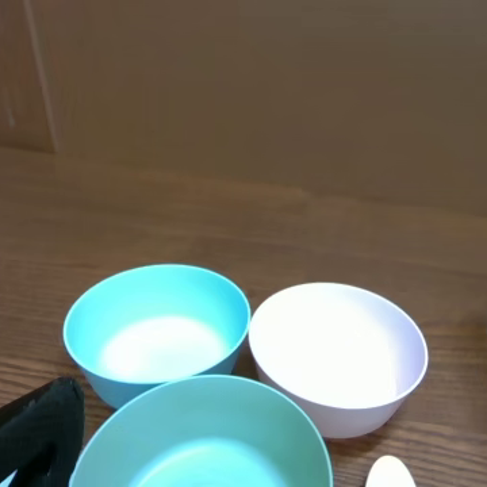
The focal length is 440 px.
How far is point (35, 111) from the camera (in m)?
0.61
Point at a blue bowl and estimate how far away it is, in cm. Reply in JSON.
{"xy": [156, 323], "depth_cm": 34.7}
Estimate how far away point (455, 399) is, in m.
0.32
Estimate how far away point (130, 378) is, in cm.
30.4
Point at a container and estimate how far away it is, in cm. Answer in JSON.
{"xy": [213, 430], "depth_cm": 25.7}
